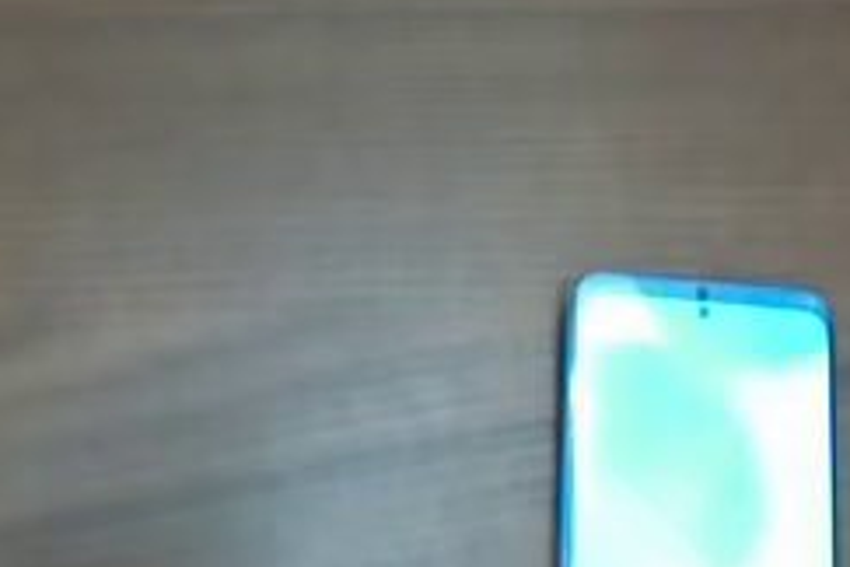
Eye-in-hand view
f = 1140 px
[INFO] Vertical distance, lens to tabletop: 0.305 metres.
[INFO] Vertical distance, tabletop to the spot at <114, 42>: 0.000 metres.
